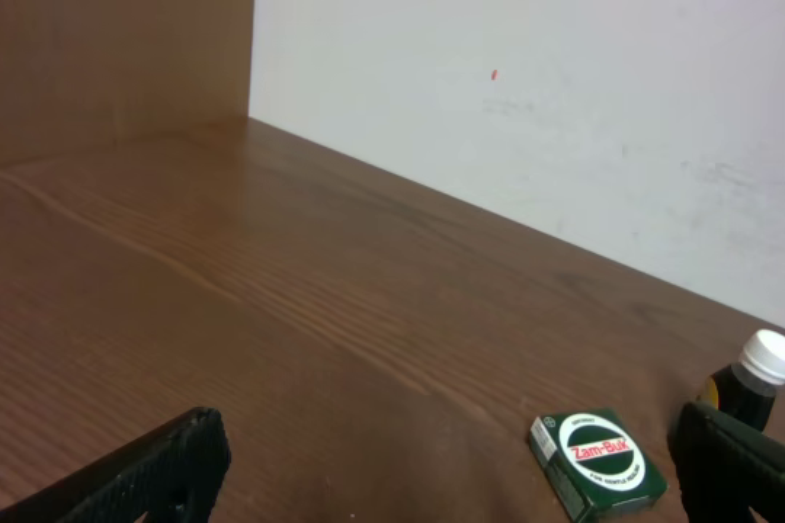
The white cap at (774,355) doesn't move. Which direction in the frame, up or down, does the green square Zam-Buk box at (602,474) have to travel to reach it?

up

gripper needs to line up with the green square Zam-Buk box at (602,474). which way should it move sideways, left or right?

right

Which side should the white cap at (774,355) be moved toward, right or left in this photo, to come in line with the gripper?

left

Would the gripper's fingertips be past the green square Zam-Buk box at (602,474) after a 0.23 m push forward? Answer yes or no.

Yes

